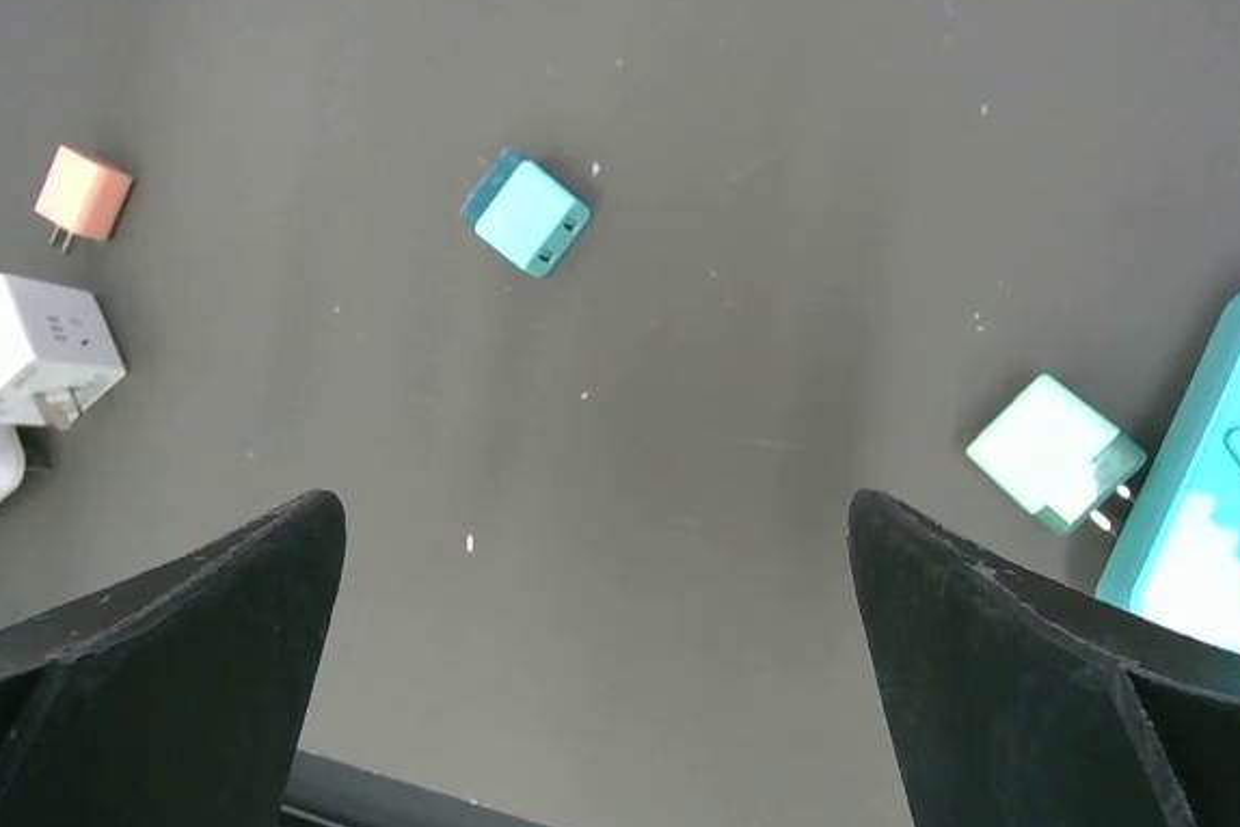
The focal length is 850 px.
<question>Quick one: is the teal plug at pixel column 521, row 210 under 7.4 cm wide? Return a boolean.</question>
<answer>true</answer>
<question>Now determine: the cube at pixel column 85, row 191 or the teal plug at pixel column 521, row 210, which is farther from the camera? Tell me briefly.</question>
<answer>My answer is the cube.</answer>
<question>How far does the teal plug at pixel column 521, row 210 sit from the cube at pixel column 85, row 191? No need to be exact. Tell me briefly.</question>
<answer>~28 cm</answer>
